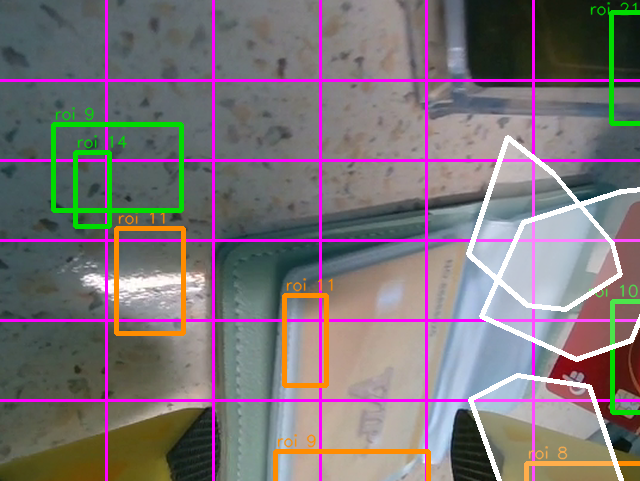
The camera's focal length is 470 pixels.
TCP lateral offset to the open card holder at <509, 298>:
6.0 cm to the right
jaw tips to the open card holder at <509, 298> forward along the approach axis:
7.1 cm
